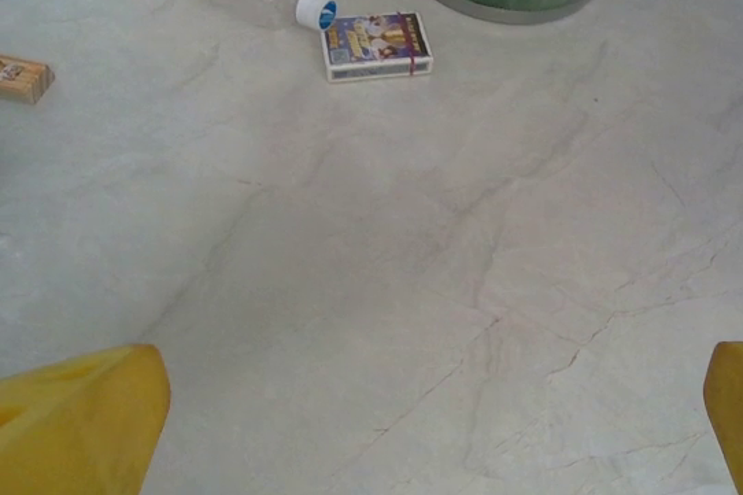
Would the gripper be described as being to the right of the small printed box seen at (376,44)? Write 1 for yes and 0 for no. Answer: 1
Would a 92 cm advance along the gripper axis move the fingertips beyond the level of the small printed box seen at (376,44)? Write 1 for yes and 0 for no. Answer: 1
